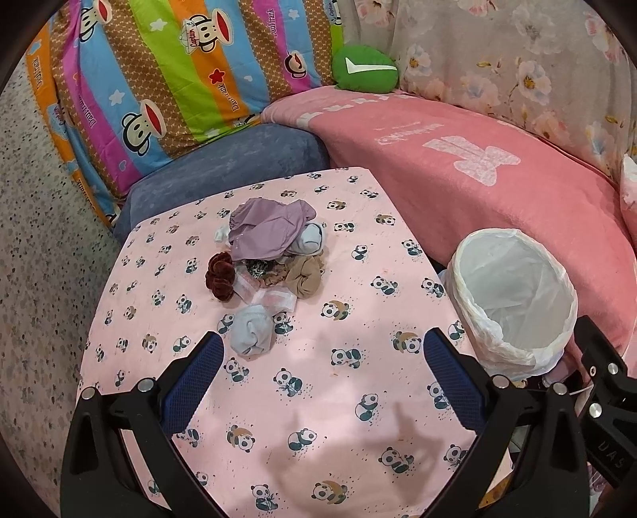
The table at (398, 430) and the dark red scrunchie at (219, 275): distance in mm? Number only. 302
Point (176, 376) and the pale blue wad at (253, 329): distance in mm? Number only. 205
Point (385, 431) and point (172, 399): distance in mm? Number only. 229
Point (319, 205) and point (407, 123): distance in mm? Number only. 470
